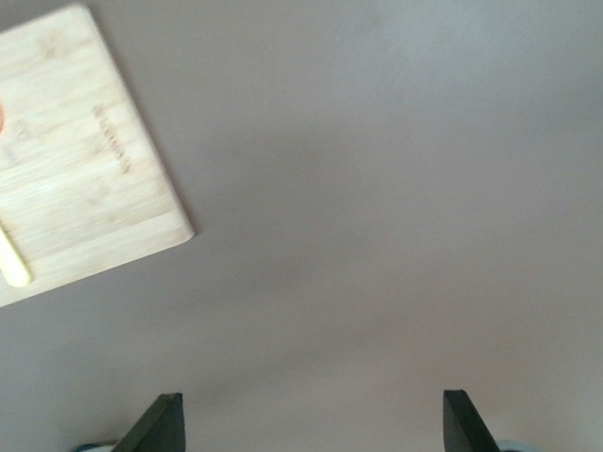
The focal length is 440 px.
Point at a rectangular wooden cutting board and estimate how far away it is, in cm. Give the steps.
Location: (79, 167)
Endpoints: (1, 33), (86, 276)
Size in the image = √((86 − 1)² + (276 − 33)²) = 257 px
Physical size ≈ 24.5 cm
Depth = focal length × physical size / size in the image = 440 × 24.5 / 257 = 41.9 cm
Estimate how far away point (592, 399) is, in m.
0.55
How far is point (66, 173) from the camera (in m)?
0.44
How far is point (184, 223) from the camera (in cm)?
46.6
